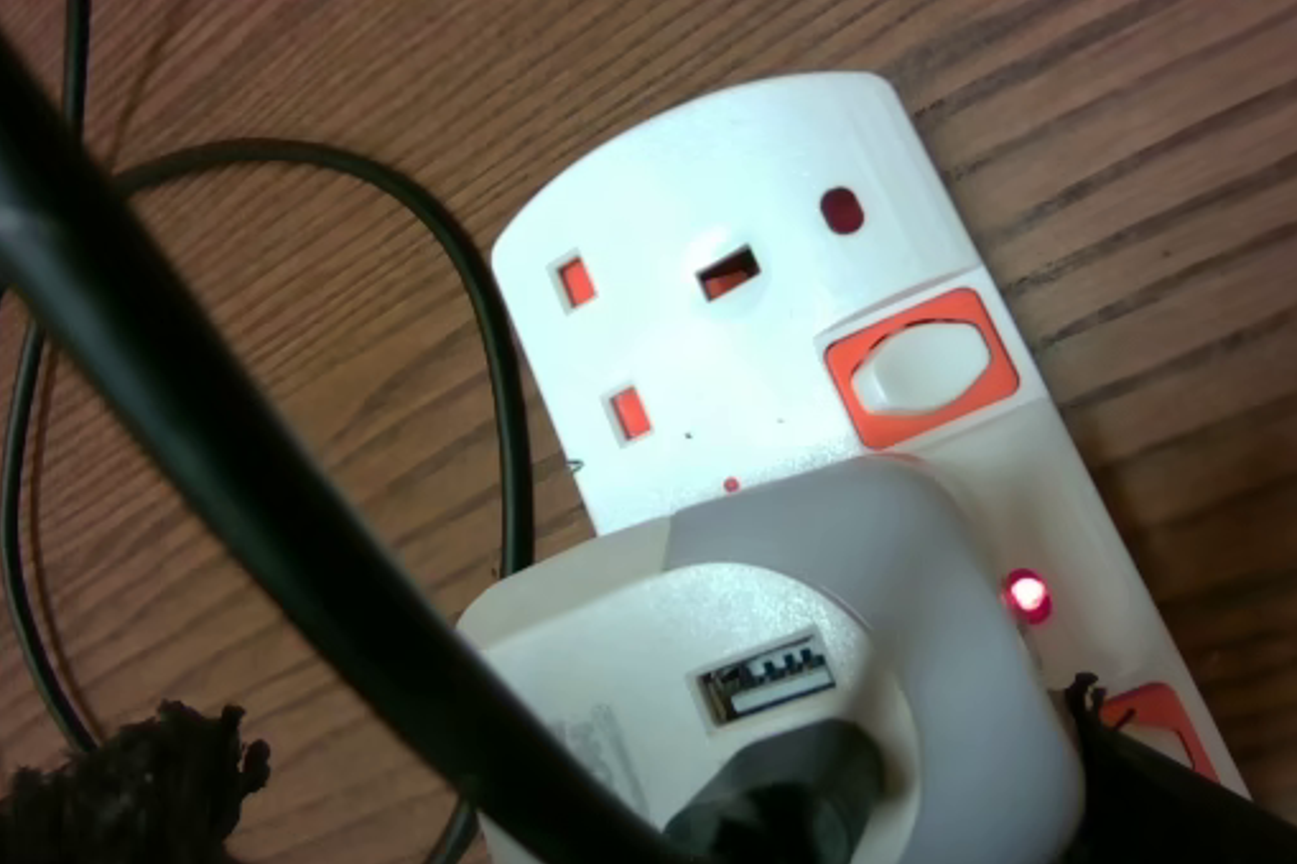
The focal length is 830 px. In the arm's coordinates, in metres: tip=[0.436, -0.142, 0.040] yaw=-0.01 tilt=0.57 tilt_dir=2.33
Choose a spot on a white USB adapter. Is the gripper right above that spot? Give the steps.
White USB adapter: pixel (778, 610)
Where the gripper would land: (640, 755)
Gap right in the picture ≈ 0.018 m
Gap up in the picture ≈ 0.020 m
Picture right, in the arm's axes = (cos(yaw), sin(yaw)) = (cos(-0.01), sin(-0.01)) = (1.000, -0.010)
Picture up, in the arm's axes = (-sin(yaw), cos(yaw)) = (0.010, 1.000)
Move = gap right × picture right + gap up × picture up = 0.018 × (1.000, -0.010) + 0.020 × (0.010, 1.000) = (0.018, 0.020) m
New position = tip + move = (0.436, -0.142) + (0.018, 0.020) = (0.454, -0.122) m
Distance to move = √(0.018² + 0.020²) = 0.027 m
Lined up (within 0.02 m)? 0.027 ≥ 0.02, so no
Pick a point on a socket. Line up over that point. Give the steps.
Socket: pixel (724, 205)
Where the gripper would land: (640, 755)
Gap right in the picture ≈ 0.000 m
Gap up in the picture ≈ 0.069 m
Picture right, in the arm's axes = (cos(yaw), sin(yaw)) = (cos(-0.01), sin(-0.01)) = (1.000, -0.010)
Picture up, in the arm's axes = (-sin(yaw), cos(yaw)) = (0.010, 1.000)
Move = gap right × picture right + gap up × picture up = 0.000 × (1.000, -0.010) + 0.069 × (0.010, 1.000) = (0.001, 0.069) m
New position = tip + move = (0.436, -0.142) + (0.001, 0.069) = (0.437, -0.073) m
Distance to move = √(0.001² + 0.069²) = 0.069 m
Lined up to begin with (within 0.02 m)? 0.069 ≥ 0.02, so no
